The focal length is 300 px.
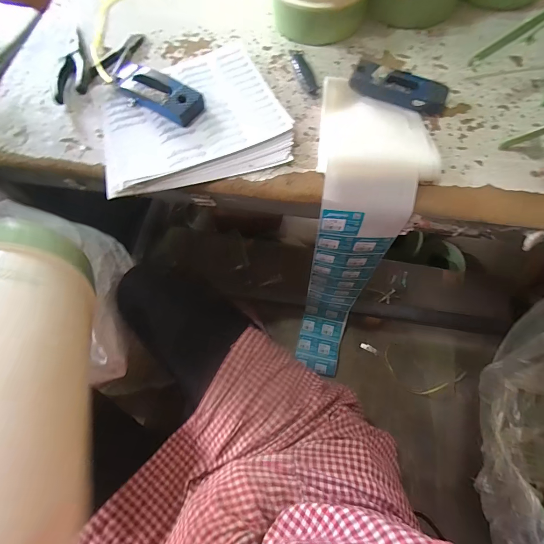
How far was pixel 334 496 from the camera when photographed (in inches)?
13.95

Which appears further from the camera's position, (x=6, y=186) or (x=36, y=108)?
(x=6, y=186)

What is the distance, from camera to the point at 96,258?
0.482m

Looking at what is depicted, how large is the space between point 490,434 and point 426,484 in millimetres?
423

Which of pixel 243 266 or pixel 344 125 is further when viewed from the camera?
pixel 243 266

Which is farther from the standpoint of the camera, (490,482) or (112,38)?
(112,38)

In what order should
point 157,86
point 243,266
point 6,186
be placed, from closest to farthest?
point 157,86, point 6,186, point 243,266

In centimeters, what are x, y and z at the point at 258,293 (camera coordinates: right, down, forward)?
(-4.2, 6.7, 93.1)

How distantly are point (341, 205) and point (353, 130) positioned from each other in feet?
0.352

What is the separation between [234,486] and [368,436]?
0.632 ft

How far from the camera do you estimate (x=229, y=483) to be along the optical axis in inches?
13.94

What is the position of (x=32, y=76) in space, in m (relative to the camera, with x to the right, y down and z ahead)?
(-0.372, -0.303, 0.471)

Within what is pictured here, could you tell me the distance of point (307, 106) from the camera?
444 millimetres

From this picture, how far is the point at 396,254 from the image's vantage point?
43.40 inches

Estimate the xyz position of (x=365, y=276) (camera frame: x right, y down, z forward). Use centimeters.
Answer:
(18.1, 0.9, 58.5)

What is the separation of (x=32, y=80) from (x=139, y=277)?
0.623 metres

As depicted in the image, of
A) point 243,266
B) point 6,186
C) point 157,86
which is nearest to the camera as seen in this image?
point 157,86

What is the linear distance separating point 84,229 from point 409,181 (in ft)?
1.697

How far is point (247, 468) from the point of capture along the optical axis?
367 mm

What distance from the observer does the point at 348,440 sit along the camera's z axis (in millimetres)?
409

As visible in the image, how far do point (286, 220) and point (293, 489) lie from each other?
3.068ft

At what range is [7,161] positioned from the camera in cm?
42.5

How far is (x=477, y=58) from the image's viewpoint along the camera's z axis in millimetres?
423
